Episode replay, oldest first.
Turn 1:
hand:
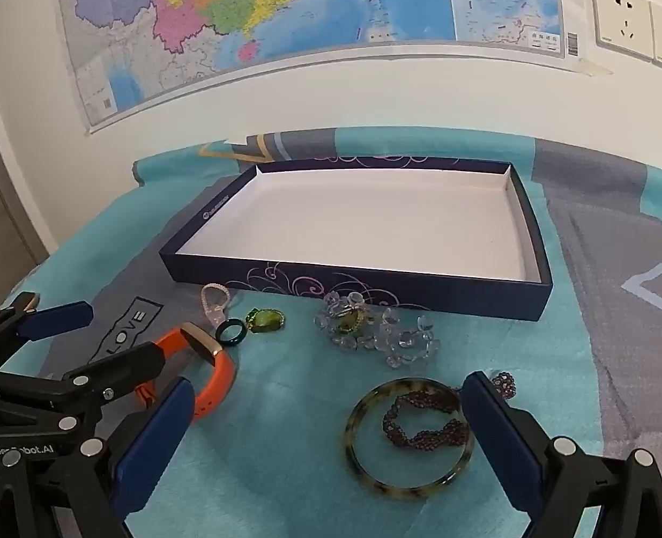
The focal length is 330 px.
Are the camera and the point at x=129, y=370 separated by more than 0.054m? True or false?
true

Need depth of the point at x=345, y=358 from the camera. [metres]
approximately 0.184m

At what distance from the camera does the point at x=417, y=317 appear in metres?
approximately 0.197m

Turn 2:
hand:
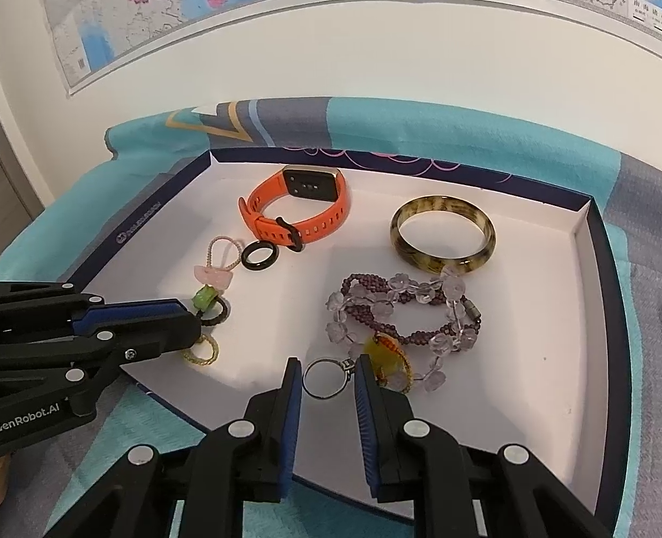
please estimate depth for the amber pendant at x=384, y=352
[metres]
approximately 0.120m

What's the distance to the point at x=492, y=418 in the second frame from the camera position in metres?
approximately 0.110m

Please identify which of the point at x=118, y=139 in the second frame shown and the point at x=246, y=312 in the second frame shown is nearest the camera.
the point at x=246, y=312 in the second frame shown

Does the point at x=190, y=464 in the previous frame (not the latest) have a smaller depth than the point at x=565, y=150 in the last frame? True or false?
true

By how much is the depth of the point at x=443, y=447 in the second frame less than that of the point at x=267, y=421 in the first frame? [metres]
0.090m

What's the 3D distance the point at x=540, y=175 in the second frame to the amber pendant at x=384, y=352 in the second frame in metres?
approximately 0.201m

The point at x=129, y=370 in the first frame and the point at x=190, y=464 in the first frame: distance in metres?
approximately 0.065m

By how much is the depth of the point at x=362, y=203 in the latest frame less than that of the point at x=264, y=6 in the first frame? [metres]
0.116m

